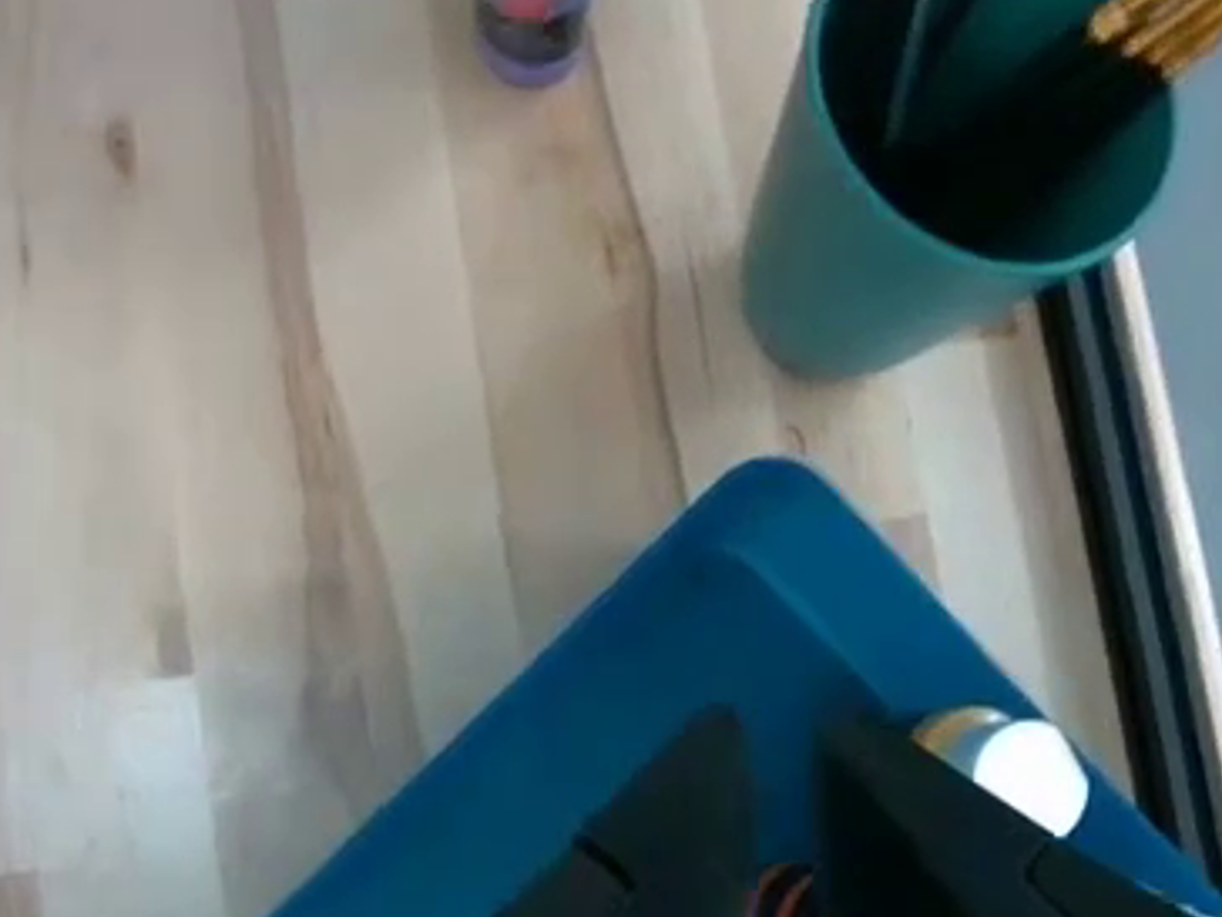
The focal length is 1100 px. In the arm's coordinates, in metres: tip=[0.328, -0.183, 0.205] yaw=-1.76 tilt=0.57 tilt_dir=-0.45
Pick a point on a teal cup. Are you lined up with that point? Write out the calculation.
Teal cup: at (864, 290)
Where the gripper would land: (612, 777)
Gap right in the picture ≈ 0.048 m
Gap up in the picture ≈ 0.112 m
Picture right, in the arm's axes = (cos(yaw), sin(yaw)) = (cos(-1.76), sin(-1.76)) = (-0.188, -0.982)
Picture up, in the arm's axes = (-sin(yaw), cos(yaw)) = (0.982, -0.188)
Move = gap right · picture right + gap up · picture up = 0.048 · (-0.188, -0.982) + 0.112 · (0.982, -0.188) = (0.101, -0.068) m
Target = tip + move = (0.328, -0.183) + (0.101, -0.068) = (0.429, -0.251) m
Distance to move = √(0.101² + (-0.068)²) = 0.122 m
Lined up (within 0.02 m)? 0.122 ≥ 0.02, so no
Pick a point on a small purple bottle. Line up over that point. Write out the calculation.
Small purple bottle: at (528, 28)
Where the gripper would land: (612, 777)
Gap right in the picture ≈ -0.033 m
Gap up in the picture ≈ 0.209 m
Picture right, in the arm's axes = (cos(yaw), sin(yaw)) = (cos(-1.76), sin(-1.76)) = (-0.188, -0.982)
Picture up, in the arm's axes = (-sin(yaw), cos(yaw)) = (0.982, -0.188)
Move = gap right · picture right + gap up · picture up = -0.033 · (-0.188, -0.982) + 0.209 · (0.982, -0.188) = (0.211, -0.007) m
Target = tip + move = (0.328, -0.183) + (0.211, -0.007) = (0.539, -0.190) m
Distance to move = √(0.211² + (-0.007)²) = 0.211 m
Lined up already (within 0.02 m)? 0.211 ≥ 0.02, so no
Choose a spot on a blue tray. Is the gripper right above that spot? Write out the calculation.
Blue tray: at (767, 616)
Where the gripper would land: (612, 777)
Gap right in the picture ≈ 0.045 m
Gap up in the picture ≈ 0.048 m
Picture right, in the arm's axes = (cos(yaw), sin(yaw)) = (cos(-1.76), sin(-1.76)) = (-0.188, -0.982)
Picture up, in the arm's axes = (-sin(yaw), cos(yaw)) = (0.982, -0.188)
Move = gap right · picture right + gap up · picture up = 0.045 · (-0.188, -0.982) + 0.048 · (0.982, -0.188) = (0.039, -0.053) m
Target = tip + move = (0.328, -0.183) + (0.039, -0.053) = (0.367, -0.236) m
Distance to move = √(0.039² + (-0.053)²) = 0.066 m
Lined up (within 0.02 m)? 0.066 ≥ 0.02, so no
